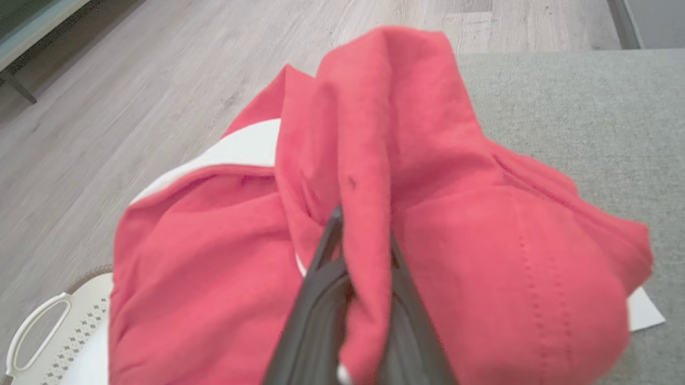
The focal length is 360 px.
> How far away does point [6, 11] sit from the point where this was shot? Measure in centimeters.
131.3cm, roughly.
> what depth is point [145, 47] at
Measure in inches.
About 54.6in from the camera.
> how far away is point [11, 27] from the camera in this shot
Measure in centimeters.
Roughly 133.0cm from the viewpoint.
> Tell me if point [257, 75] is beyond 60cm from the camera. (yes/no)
yes
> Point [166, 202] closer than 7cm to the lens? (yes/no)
no
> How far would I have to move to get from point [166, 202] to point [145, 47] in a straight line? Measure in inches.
Straight line: 61.3in.
